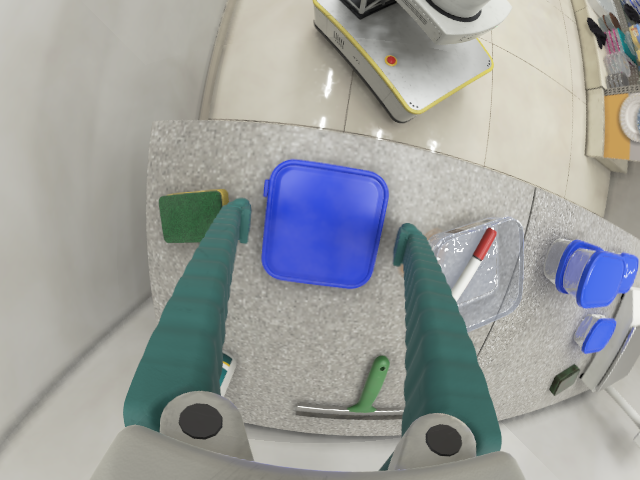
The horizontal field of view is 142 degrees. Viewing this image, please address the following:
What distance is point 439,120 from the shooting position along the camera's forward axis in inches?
42.12

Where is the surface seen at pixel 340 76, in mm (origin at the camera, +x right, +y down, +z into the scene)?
(95, -755, 1030)

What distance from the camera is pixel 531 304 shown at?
0.365 m

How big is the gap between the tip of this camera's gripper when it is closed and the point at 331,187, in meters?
0.051

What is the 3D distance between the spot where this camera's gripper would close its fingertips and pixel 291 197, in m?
0.055

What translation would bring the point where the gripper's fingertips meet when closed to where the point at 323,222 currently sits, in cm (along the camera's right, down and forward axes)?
(0.0, -0.9, 1.4)

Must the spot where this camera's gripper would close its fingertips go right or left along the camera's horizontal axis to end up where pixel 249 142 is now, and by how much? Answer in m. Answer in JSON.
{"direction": "left", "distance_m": 0.094}

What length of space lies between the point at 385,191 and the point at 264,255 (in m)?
0.172

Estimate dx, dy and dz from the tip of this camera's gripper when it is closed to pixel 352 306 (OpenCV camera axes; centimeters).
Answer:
(4.3, 10.9, 6.2)

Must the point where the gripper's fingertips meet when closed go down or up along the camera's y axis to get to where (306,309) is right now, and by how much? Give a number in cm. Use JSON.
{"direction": "down", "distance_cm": 11.3}

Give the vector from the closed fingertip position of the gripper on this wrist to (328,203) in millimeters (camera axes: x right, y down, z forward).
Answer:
(6, -32, 8)

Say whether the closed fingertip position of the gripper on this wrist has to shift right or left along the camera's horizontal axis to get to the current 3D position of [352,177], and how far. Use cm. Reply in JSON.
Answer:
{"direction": "right", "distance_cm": 3.5}

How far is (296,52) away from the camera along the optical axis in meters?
0.997

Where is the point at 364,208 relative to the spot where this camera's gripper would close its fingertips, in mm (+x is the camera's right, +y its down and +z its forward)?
(50, -26, 10)

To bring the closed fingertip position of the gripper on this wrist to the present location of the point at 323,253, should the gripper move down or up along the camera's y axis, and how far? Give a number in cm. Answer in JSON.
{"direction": "down", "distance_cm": 2.9}

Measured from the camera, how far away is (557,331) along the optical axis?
38.7cm

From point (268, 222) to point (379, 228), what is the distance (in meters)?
0.139

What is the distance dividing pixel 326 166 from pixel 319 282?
0.488ft

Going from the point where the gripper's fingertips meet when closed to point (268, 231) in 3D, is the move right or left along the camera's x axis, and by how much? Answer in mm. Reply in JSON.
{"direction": "left", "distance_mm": 69}

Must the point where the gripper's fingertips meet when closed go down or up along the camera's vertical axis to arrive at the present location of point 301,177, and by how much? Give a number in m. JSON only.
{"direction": "up", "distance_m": 0.062}
